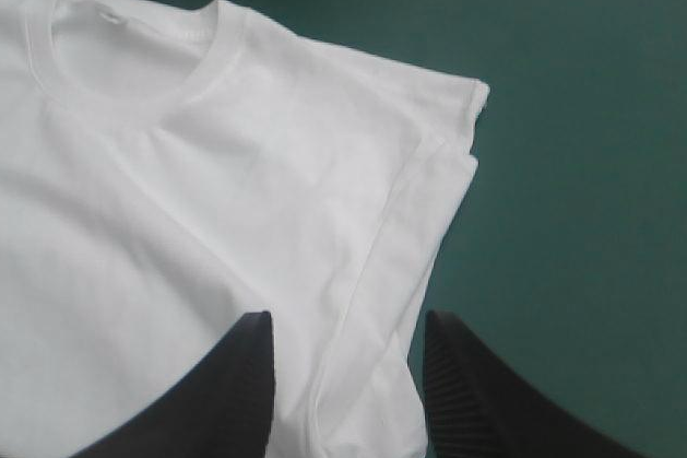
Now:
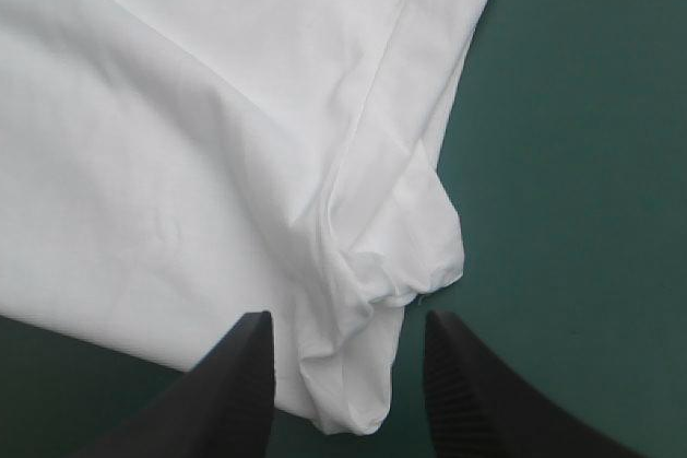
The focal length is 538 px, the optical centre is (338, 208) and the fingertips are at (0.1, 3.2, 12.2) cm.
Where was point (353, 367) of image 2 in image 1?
out of view
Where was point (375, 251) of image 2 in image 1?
[352, 442]
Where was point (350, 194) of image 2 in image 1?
[334, 389]
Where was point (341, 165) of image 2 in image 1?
[327, 364]
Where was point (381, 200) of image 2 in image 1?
[361, 386]
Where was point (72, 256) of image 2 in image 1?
[95, 423]
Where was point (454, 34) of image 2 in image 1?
[425, 245]
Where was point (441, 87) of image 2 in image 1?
[413, 289]
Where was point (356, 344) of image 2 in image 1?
out of view
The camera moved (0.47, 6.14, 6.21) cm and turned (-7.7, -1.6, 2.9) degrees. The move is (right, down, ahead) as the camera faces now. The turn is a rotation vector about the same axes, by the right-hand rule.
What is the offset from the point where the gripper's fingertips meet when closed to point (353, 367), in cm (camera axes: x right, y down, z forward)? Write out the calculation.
Same point in image 1: out of view, so can't triangulate
Depth by eye ≈ 22.8 cm
Right of the camera = (x - centre x) * depth / focal length = (353 - 338) * 22.8 / 538 = 0.6 cm
Down from the camera = (y - centre y) * depth / focal length = (367 - 208) * 22.8 / 538 = 6.7 cm
Offset = (right, down, depth) - fingertips = (0.6, 6.7, 22.8) - (0.1, 3.2, 12.2) = (0.5, 3.5, 10.6) cm
Would the fingertips close on that exact spot? no
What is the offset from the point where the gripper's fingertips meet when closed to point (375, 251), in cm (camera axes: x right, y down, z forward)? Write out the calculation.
Same point in image 1: (352, 442)
Lens distortion: small
Corrected for the turn = (352, 442) rotated by (7.7, 1.6, -2.9) degrees = (376, 359)
Disparity in y = 359 - 251 = 108 px
Pixels from centre = 359 - 208 = 151 px
Depth = (focal length * move down - pixels from centre * move ahead) / disparity = (538 * 6.14 - 151 * 6.21) / 108 = (3303.32 - 937.71) / 108 = 2365.61 / 108 = 21.9 cm
Right of the camera = (x - centre x) * depth / focal length = (375 - 338) * 21.9 / 538 = 1.5 cm
Down from the camera = (y - centre y) * depth / focal length = (251 - 208) * 21.9 / 538 = 1.8 cm
Offset = (right, down, depth) - fingertips = (1.5, 1.8, 21.9) - (0.1, 3.2, 12.2) = (1.4, -1.4, 9.7) cm
Would the fingertips close on that exact spot? no
